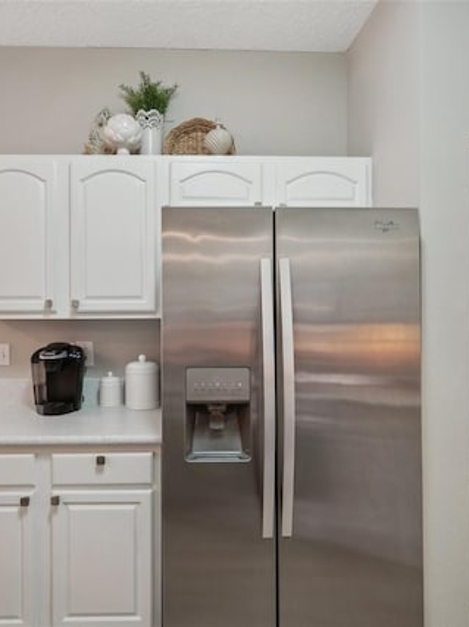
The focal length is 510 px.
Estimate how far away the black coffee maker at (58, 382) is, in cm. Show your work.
Endpoints: (58, 341), (58, 415)
Real size ≈ 34.8 cm
Size in pixels = 415 − 341 = 74 px
Depth = focal length × real size ÷ size in pixels = 510 × 34.8 ÷ 74 = 239.8 cm
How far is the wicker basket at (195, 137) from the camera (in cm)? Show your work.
Endpoints: (164, 138), (233, 138)
Real size ≈ 33.7 cm
Size in pixels = 233 − 164 = 69 px
Depth = focal length × real size ÷ size in pixels = 510 × 33.7 ÷ 69 = 249.1 cm
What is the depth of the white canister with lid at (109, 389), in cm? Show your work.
Endpoints: (111, 371), (111, 407)
Real size ≈ 18.6 cm
Size in pixels = 407 − 371 = 36 px
Depth = focal length × real size ÷ size in pixels = 510 × 18.6 ÷ 36 = 263.5 cm
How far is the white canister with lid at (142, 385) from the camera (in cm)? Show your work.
Endpoints: (142, 354), (141, 410)
Real size ≈ 27.9 cm
Size in pixels = √((142 − 141)² + (410 − 354)²) = 56 px
Depth = focal length × real size ÷ size in pixels = 510 × 27.9 ÷ 56 = 254.1 cm
